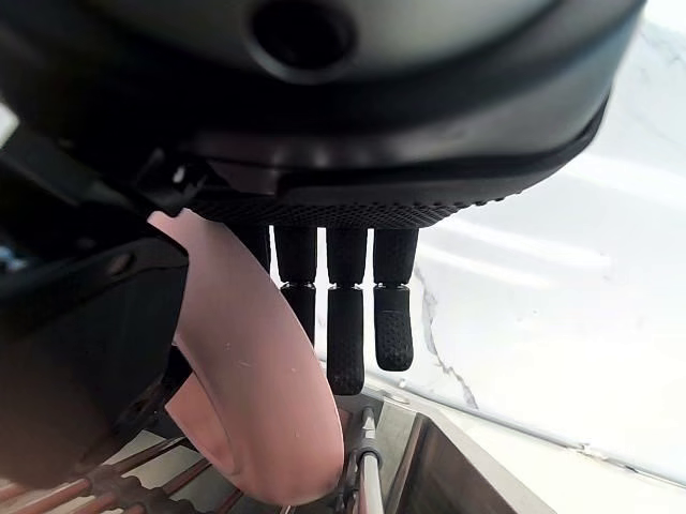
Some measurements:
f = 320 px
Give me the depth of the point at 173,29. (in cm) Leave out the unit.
3.8
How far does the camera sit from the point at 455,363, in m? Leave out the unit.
0.434
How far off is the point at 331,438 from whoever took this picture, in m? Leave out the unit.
0.106
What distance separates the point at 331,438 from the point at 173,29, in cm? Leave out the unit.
11.0
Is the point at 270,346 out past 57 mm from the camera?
Yes
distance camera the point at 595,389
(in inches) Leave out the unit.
16.1
